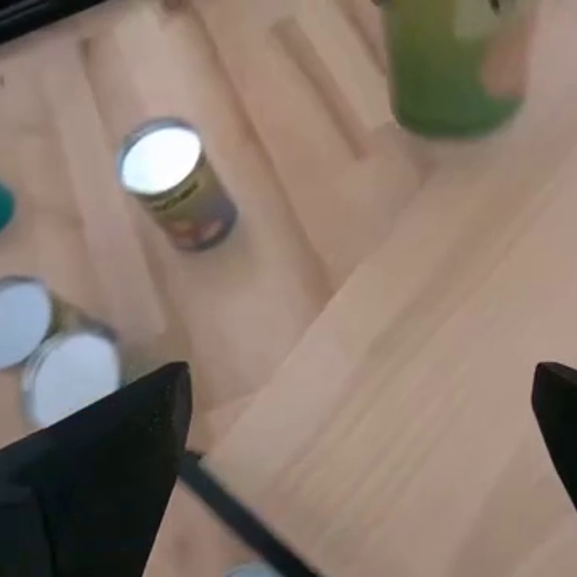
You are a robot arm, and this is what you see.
1. Would you say the can at 167,173 is left or right of the gripper? Tell me briefly.
My answer: left.
2. vertical distance from gripper axis to the can at 167,173 (tool frame) (m)? Answer in a sentence.
That's 0.004 metres up, gripper frame.
3. Distance from the jaw tips to the can at 167,173 along the approach axis (m)? Tell me briefly.
Estimated 0.287 metres.
